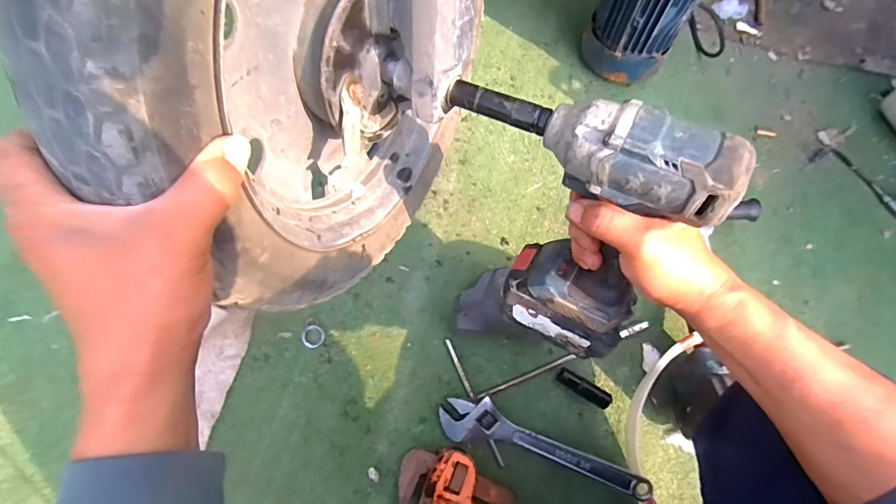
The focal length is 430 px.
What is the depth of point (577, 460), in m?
0.554
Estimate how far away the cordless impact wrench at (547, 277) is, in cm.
38.2
